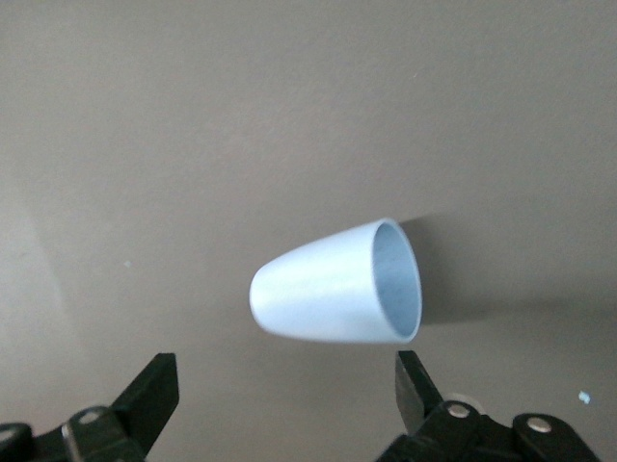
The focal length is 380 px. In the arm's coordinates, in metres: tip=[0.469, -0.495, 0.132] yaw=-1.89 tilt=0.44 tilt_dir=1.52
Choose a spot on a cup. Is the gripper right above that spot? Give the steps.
Cup: at (345, 288)
Spot straight below the gripper: (341, 317)
Offset right in the image ≈ 0.003 m
Offset up in the image ≈ 0.020 m
Image right, in the arm's axes = (cos(yaw), sin(yaw)) = (cos(-1.89), sin(-1.89)) = (-0.314, -0.949)
Image up, in the arm's axes = (-sin(yaw), cos(yaw)) = (0.949, -0.314)
Move = offset right × image right + offset up × image up = 0.003 × (-0.314, -0.949) + 0.020 × (0.949, -0.314) = (0.018, -0.009) m
Target = tip + move = (0.469, -0.495) + (0.018, -0.009) = (0.487, -0.504) m
Length of the move = √(0.018² + (-0.009)²) = 0.02012 m
Lined up (within 0.02 m)? 0.02012 ≥ 0.02, so no
